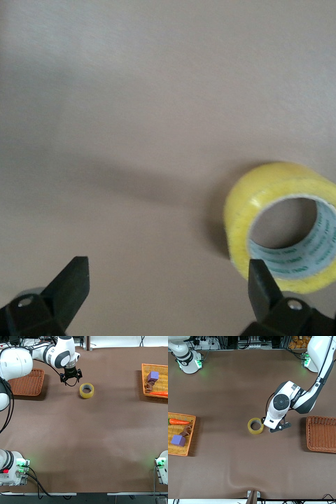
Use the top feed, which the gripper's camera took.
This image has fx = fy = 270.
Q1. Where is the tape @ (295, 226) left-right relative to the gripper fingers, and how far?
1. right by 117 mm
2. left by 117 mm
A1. 1

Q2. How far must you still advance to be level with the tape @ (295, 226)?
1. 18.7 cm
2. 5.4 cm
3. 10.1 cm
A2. 3

